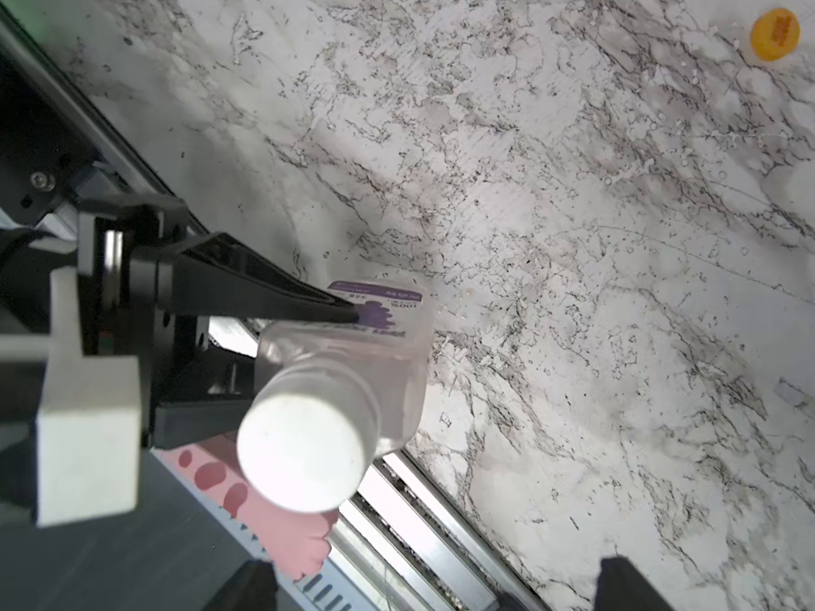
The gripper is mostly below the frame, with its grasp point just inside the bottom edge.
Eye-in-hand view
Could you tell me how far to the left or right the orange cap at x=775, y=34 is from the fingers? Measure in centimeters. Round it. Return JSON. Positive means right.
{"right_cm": 23}

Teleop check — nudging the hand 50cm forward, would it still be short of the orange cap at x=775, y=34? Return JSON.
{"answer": false}

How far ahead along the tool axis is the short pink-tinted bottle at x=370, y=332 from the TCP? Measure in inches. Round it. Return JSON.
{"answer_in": 5}

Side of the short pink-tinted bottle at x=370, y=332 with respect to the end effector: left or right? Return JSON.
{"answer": "left"}

